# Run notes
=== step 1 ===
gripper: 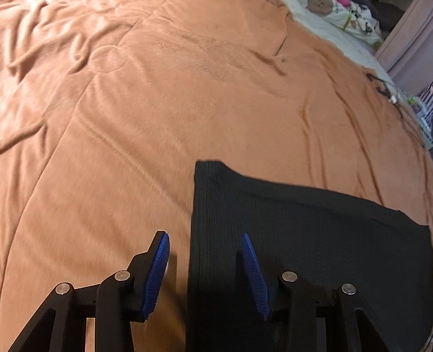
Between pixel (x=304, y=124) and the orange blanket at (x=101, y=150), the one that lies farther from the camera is pixel (x=304, y=124).
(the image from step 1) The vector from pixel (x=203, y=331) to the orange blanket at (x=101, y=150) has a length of 17.0 cm.
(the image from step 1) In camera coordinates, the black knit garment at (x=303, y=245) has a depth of 17.0 cm.
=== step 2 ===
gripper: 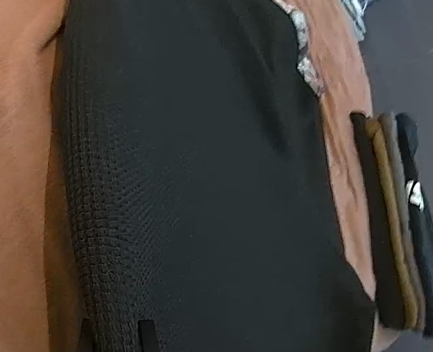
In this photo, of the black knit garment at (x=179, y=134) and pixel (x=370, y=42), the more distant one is pixel (x=370, y=42).
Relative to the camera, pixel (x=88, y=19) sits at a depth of 16.5 cm.
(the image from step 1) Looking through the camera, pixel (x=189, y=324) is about 11.9 cm away.
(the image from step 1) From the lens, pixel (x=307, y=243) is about 17.2 cm away.
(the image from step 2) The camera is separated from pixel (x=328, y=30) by 70.5 cm.
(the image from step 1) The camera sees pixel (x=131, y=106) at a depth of 18.9 cm.
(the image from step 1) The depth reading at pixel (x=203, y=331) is 11.6 cm.
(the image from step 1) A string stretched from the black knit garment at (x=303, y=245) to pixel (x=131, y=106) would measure 21.3 cm.
